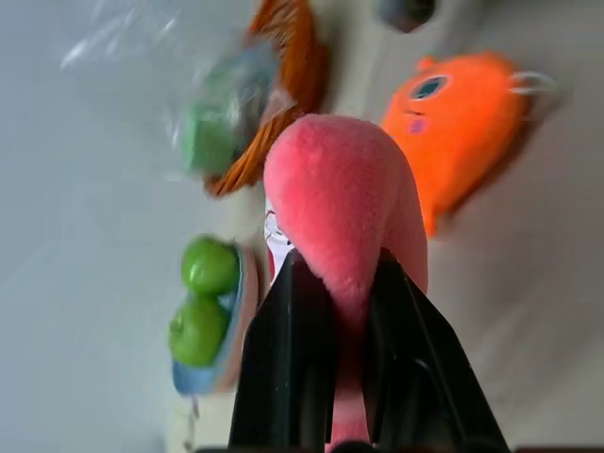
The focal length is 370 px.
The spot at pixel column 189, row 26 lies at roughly 0.39m from the camera.
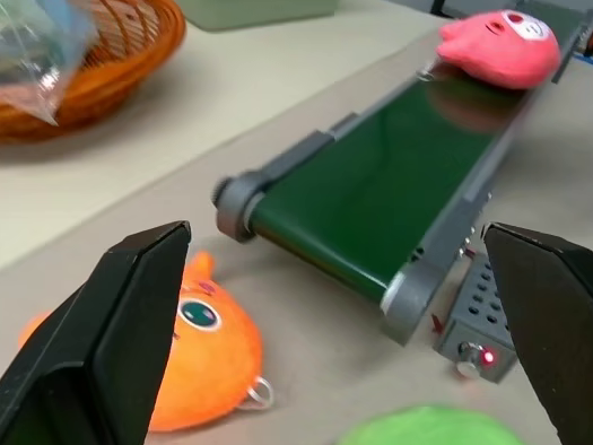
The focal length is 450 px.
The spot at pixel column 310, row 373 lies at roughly 0.23m from the camera.
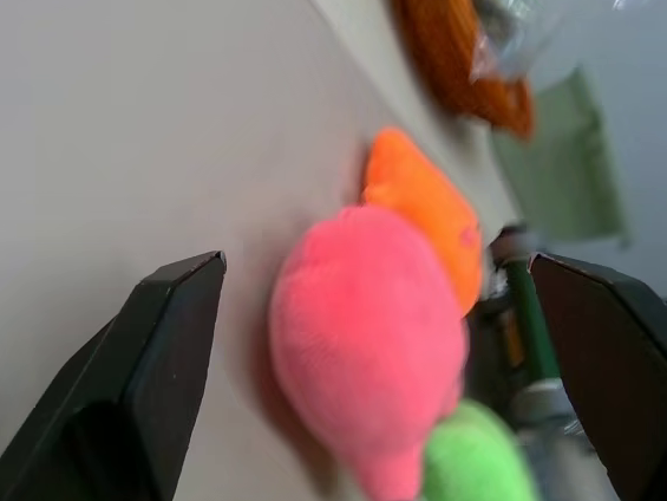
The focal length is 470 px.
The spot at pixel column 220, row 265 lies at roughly 0.10m from the camera.
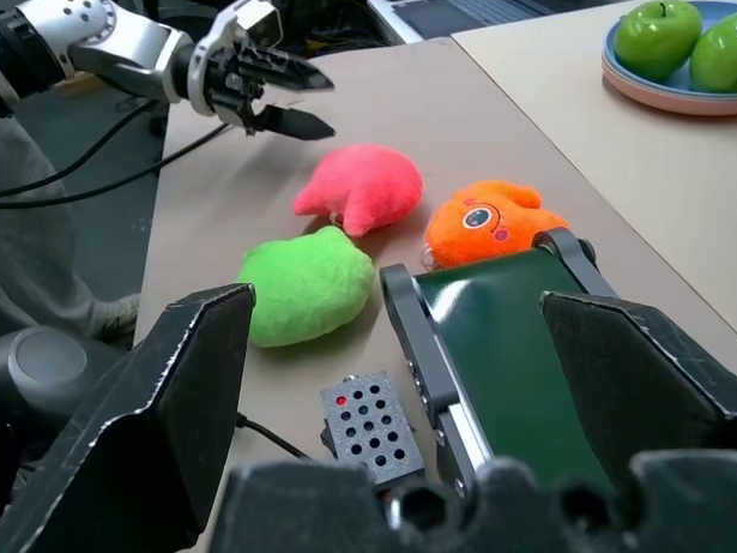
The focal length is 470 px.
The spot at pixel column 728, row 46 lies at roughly 0.42m from the camera.
